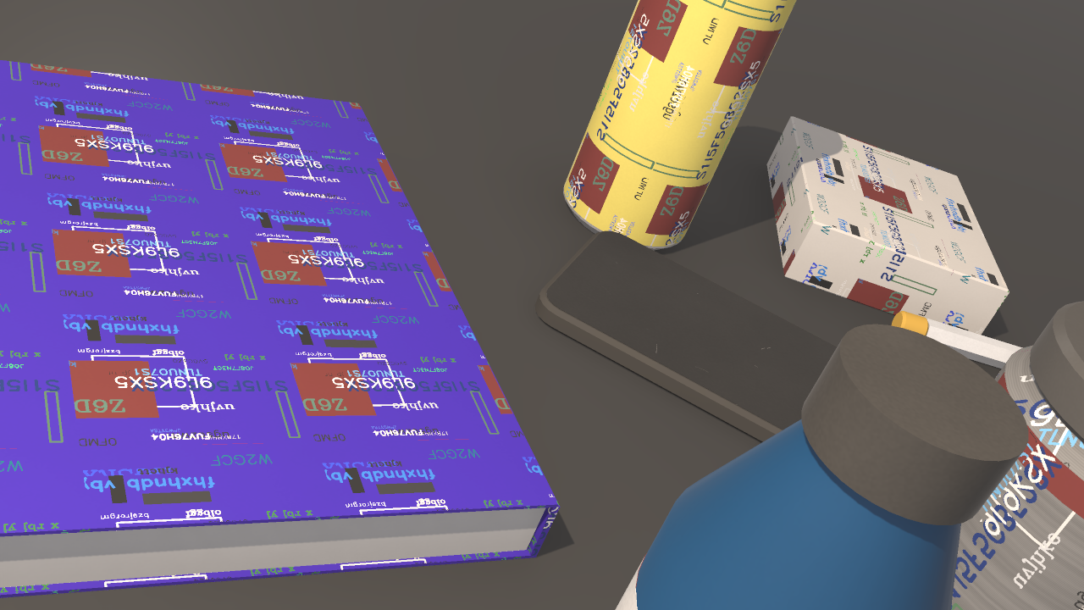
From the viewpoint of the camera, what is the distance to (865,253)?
0.49 meters

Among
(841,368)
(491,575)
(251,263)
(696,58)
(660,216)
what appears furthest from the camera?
(660,216)

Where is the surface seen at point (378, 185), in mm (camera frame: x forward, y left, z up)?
(409, 56, 40)

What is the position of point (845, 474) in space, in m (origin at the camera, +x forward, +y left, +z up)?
(0.173, -0.044, -0.024)

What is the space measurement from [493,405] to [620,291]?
0.11 m

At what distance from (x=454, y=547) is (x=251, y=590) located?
2.10 inches

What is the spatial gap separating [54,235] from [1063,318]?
0.886ft

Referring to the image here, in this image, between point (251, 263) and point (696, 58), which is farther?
point (696, 58)

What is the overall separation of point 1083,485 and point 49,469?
0.786ft

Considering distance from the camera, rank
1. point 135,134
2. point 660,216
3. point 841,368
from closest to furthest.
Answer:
point 841,368, point 135,134, point 660,216

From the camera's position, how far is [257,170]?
39.2 cm

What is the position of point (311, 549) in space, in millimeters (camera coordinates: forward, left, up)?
(290, 55, -59)

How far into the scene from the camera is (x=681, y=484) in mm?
368

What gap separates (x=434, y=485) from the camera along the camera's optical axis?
30.1 centimetres

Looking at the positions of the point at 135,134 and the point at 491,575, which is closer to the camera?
the point at 491,575

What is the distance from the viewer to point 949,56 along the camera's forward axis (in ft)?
2.81

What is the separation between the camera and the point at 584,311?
0.41 metres

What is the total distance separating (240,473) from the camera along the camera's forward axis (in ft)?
0.93

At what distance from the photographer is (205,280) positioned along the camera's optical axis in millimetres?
337

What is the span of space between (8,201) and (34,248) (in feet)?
0.07

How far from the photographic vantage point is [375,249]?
37.8 cm

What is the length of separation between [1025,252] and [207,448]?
1.513ft
